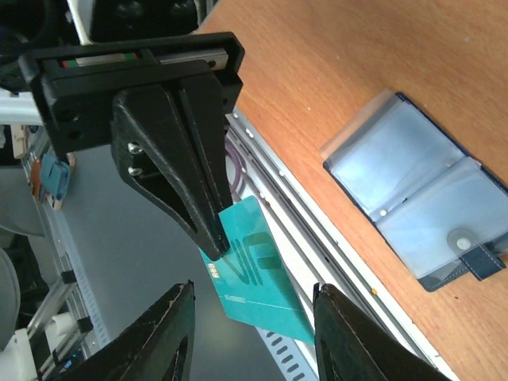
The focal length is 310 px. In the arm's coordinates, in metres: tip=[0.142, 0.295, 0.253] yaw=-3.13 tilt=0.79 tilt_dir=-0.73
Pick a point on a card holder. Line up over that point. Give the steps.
Card holder: at (436, 205)
Going straight down, the gripper lands at: (283, 286)
Offset right in the image ≈ 0.024 m
Offset up in the image ≈ 0.028 m
Image right, in the arm's axes = (cos(yaw), sin(yaw)) = (cos(-3.13), sin(-3.13)) = (-1.000, -0.012)
Image up, in the arm's axes = (-sin(yaw), cos(yaw)) = (0.012, -1.000)
Move = offset right × image right + offset up × image up = 0.024 × (-1.000, -0.012) + 0.028 × (0.012, -1.000) = (-0.024, -0.028) m
New position = tip + move = (0.142, 0.295) + (-0.024, -0.028) = (0.118, 0.267) m
Distance to move = √((-0.024)² + (-0.028)²) = 0.037 m
Lined up before moving (within 0.02 m)? 0.037 ≥ 0.02, so no
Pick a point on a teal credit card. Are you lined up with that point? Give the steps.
Teal credit card: at (256, 293)
Going straight down, the gripper lands at: (283, 286)
Offset right in the image ≈ -0.019 m
Offset up in the image ≈ -0.008 m
Image right, in the arm's axes = (cos(yaw), sin(yaw)) = (cos(-3.13), sin(-3.13)) = (-1.000, -0.012)
Image up, in the arm's axes = (-sin(yaw), cos(yaw)) = (0.012, -1.000)
Move = offset right × image right + offset up × image up = -0.019 × (-1.000, -0.012) + (-0.008) × (0.012, -1.000) = (0.019, 0.008) m
New position = tip + move = (0.142, 0.295) + (0.019, 0.008) = (0.161, 0.303) m
Distance to move = √(0.019² + 0.008²) = 0.021 m
Lined up (within 0.02 m)? 0.021 ≥ 0.02, so no
